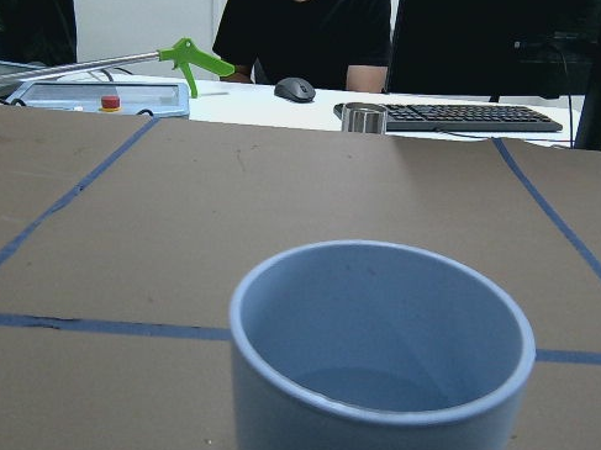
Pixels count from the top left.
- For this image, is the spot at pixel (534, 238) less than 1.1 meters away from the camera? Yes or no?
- Yes.
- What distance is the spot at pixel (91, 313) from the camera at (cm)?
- 32.2 centimeters.
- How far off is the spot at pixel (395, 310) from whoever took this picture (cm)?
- 18.6 centimeters.
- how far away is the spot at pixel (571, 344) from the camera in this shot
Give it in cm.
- 31.8 centimeters.
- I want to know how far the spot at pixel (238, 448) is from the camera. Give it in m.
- 0.150 meters.
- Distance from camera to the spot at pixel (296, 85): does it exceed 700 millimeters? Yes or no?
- Yes.
